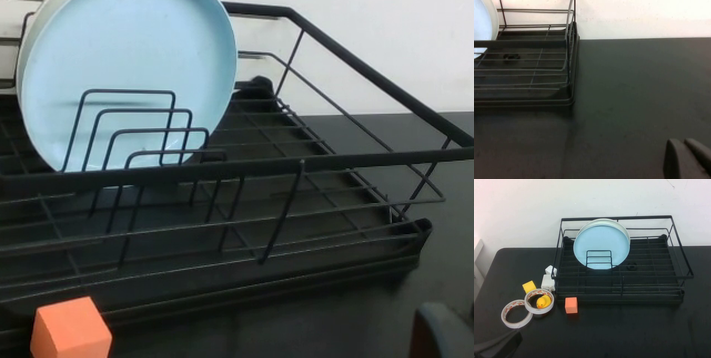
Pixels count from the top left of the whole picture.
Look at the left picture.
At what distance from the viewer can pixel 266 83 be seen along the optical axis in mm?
830

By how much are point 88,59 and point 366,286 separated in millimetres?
310

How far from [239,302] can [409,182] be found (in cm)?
35.3

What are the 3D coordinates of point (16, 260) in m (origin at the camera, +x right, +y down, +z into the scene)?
(-0.160, 0.059, 0.478)

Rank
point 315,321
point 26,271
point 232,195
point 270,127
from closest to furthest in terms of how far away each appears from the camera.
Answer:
1. point 26,271
2. point 315,321
3. point 232,195
4. point 270,127

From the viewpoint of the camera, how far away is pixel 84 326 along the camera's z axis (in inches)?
16.56

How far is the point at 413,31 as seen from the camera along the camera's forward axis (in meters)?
0.920

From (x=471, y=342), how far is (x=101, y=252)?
0.449m

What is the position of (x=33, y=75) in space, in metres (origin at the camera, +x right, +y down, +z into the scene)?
(-0.160, -0.081, 0.522)

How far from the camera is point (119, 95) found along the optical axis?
0.582 metres

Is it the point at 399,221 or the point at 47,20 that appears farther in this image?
the point at 399,221

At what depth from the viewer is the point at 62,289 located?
456mm

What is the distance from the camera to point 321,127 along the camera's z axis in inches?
34.03

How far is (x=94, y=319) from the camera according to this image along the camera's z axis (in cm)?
42.9

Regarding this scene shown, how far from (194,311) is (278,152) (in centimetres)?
28.4

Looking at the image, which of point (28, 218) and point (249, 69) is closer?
point (28, 218)

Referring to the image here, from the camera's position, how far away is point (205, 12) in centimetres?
57.5
